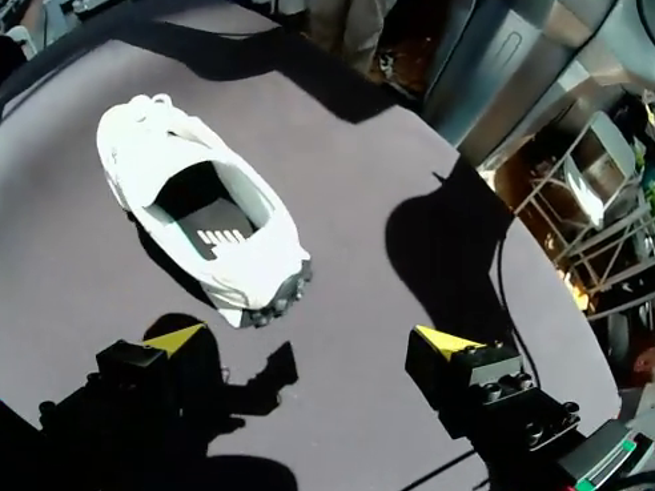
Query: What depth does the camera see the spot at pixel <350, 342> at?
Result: About 249 mm
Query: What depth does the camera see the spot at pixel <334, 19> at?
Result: About 935 mm
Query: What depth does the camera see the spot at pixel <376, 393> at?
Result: About 236 mm
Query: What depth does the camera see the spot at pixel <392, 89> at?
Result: About 1000 mm
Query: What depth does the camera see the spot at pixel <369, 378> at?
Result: About 240 mm
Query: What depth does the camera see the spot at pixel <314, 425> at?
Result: About 215 mm
